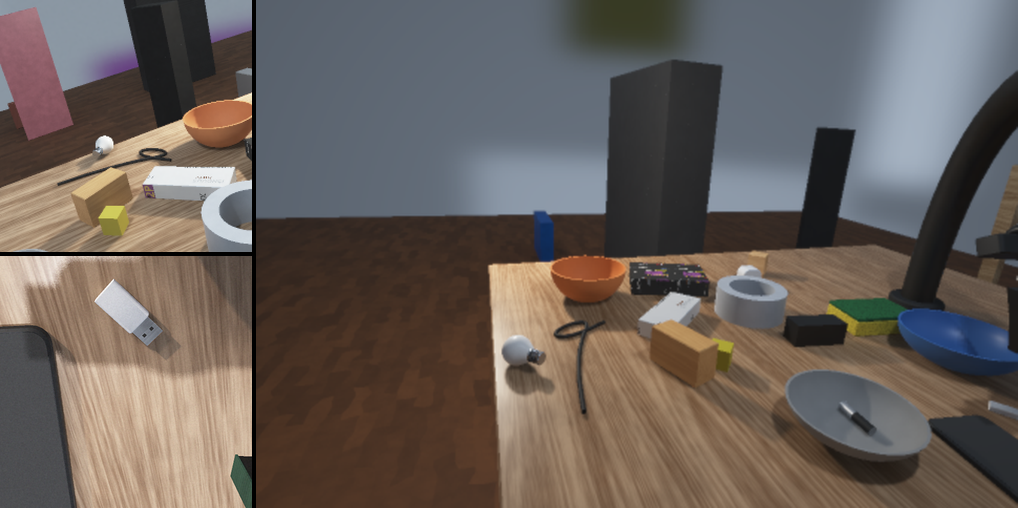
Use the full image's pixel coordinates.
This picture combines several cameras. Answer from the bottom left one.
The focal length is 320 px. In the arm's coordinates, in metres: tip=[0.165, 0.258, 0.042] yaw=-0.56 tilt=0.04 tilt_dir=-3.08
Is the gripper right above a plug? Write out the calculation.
Plug: at (128, 313)
Where the gripper would land: (113, 352)
Gap right in the image ≈ 0.009 m
Gap up in the image ≈ 0.026 m
Image right, in the arm's axes = (cos(yaw), sin(yaw)) = (cos(-0.56), sin(-0.56)) = (0.847, -0.531)
Image up, in the arm's axes = (-sin(yaw), cos(yaw)) = (0.531, 0.847)
Move = gap right * image right + gap up * image up = 0.009 * (0.847, -0.531) + 0.026 * (0.531, 0.847) = (0.021, 0.017) m
Target = tip + move = (0.165, 0.258) + (0.021, 0.017) = (0.186, 0.275) m
Length of the move = sqrt(0.021^2 + 0.017^2) = 0.027 m
Lined up (within 0.02 m)? 0.027 >= 0.02, so no
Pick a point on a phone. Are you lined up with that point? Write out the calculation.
Phone: at (2, 411)
Where the gripper would land: (113, 352)
Gap right in the image ≈ -0.067 m
Gap up in the image ≈ -0.038 m
Image right, in the arm's axes = (cos(yaw), sin(yaw)) = (cos(-0.56), sin(-0.56)) = (0.847, -0.531)
Image up, in the arm's axes = (-sin(yaw), cos(yaw)) = (0.531, 0.847)
Move = gap right * image right + gap up * image up = -0.067 * (0.847, -0.531) + (-0.038) * (0.531, 0.847) = (-0.077, 0.003) m
Target = tip + move = (0.165, 0.258) + (-0.077, 0.003) = (0.088, 0.261) m
Length of the move = sqrt((-0.077)^2 + 0.003^2) = 0.077 m
Lined up (within 0.02 m)? 0.077 >= 0.02, so no
